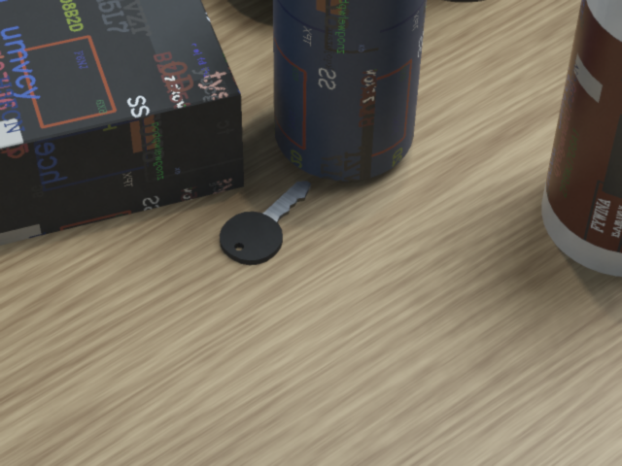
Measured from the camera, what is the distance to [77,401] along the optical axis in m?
0.588

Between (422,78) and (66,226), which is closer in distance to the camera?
(66,226)

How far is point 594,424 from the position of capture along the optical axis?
1.916 feet

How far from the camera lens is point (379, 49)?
1.955ft

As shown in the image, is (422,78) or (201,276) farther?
(422,78)

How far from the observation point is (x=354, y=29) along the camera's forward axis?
585 mm

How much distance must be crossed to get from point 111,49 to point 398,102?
0.389ft

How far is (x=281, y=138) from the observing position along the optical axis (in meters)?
0.656

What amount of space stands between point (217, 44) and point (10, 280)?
127 mm

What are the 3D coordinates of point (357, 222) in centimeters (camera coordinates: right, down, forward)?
(1.9, -0.4, 64.5)

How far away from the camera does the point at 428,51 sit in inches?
27.98

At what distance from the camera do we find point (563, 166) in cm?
60.9

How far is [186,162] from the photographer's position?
0.633m

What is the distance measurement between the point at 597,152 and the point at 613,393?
0.093 m

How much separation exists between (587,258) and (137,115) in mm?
190

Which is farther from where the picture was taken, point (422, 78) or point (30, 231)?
point (422, 78)

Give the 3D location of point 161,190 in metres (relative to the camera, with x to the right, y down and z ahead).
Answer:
(-0.062, -0.018, 0.641)

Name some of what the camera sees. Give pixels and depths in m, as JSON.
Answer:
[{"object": "key", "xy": [259, 229], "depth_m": 0.638}]
